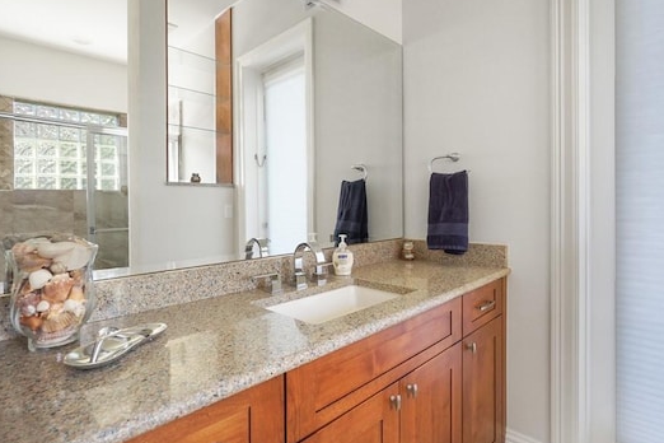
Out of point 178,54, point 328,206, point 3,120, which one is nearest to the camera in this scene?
point 3,120

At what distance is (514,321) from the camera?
1527 millimetres

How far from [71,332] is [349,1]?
1682 mm

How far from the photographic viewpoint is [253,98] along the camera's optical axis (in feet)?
4.51

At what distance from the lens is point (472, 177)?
1632 mm

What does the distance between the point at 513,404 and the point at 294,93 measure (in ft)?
5.50

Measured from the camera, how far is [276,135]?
148 cm

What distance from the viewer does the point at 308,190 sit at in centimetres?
158

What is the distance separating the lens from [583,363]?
1.37 m

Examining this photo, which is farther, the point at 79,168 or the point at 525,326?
the point at 525,326

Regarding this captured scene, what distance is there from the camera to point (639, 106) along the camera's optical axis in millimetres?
1299

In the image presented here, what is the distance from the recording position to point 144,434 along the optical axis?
0.53 meters

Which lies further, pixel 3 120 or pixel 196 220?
pixel 196 220

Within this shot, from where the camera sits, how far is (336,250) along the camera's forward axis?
1516 mm

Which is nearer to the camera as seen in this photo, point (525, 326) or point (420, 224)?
point (525, 326)

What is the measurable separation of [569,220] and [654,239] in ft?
0.98

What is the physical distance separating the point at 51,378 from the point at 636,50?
79.3 inches

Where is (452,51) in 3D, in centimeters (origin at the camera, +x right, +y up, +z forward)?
(59, 83, 169)

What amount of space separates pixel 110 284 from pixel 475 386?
4.11ft

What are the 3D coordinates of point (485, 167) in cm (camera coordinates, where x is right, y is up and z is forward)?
(71, 25, 160)

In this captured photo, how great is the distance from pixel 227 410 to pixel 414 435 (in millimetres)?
640

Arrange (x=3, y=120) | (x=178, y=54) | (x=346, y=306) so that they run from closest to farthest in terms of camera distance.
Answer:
1. (x=3, y=120)
2. (x=178, y=54)
3. (x=346, y=306)

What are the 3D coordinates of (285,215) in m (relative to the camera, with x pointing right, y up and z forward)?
(-0.19, 0.02, 1.48)
